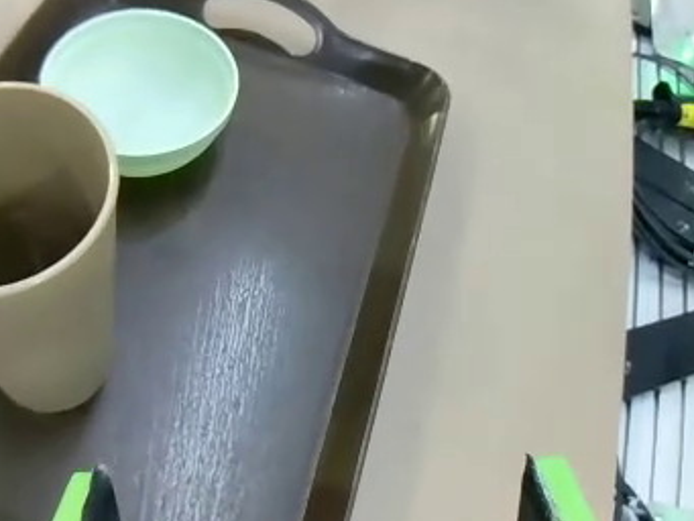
The spot at pixel (194, 485) and the spot at pixel (579, 310): which of them is farther from the lens?
Answer: the spot at pixel (579, 310)
How distant is the spot at pixel (271, 509) from the spot at pixel (576, 43)?
Answer: 469 mm
Depth to the spot at pixel (576, 43), please.
Answer: 608 mm
From this vantage point, how far off is the spot at pixel (147, 257)?
Answer: 410 mm
The spot at pixel (45, 434) or the spot at pixel (560, 285): which one is nearer the camera?
Answer: the spot at pixel (45, 434)
Tell me how far into the scene the spot at pixel (271, 509) sits, measured from the camera.
Answer: 359 mm
